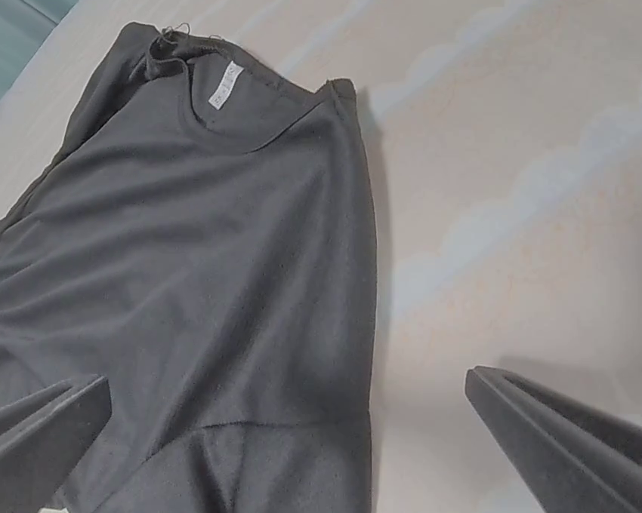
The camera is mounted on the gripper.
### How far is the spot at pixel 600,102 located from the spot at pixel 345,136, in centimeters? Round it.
10

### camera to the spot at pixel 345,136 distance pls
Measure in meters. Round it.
0.16

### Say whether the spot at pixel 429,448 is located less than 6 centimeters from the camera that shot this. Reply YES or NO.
NO

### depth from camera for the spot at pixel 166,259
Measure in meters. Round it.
0.21

